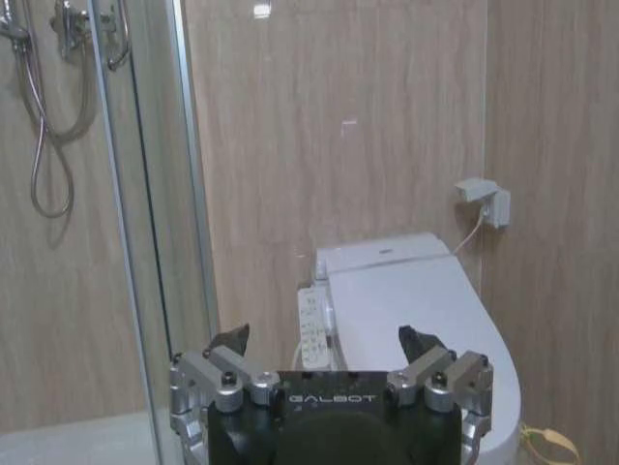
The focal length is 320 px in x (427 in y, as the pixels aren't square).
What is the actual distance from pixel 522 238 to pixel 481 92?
0.437 m

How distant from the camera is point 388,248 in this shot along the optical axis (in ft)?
3.285

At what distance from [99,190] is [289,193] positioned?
0.677 meters

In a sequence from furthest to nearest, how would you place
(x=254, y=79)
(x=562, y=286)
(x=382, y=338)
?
(x=254, y=79)
(x=562, y=286)
(x=382, y=338)

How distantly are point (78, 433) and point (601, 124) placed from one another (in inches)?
70.57

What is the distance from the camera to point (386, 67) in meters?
1.138

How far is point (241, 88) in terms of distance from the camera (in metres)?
1.110

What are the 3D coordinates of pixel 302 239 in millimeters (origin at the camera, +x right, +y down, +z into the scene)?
(-35, 18, 1205)

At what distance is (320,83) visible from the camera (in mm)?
1129

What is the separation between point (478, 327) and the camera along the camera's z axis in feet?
2.434

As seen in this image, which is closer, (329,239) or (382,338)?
(382,338)

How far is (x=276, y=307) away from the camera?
4.004 feet

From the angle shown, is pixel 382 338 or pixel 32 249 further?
pixel 32 249

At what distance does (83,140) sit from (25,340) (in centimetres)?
59.1

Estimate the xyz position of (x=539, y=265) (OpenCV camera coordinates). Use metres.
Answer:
(0.734, 0.079, 0.997)

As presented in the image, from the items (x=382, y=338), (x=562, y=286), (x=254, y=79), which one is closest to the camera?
(x=382, y=338)

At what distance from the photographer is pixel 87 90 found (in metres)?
1.072

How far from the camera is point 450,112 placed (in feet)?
3.883

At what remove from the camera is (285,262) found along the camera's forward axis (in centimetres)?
120.7

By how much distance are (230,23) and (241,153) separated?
32.8 cm

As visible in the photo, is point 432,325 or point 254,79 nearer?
point 432,325

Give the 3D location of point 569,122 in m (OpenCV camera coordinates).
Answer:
(0.704, -0.225, 0.845)

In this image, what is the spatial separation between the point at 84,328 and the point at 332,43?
1.196 meters
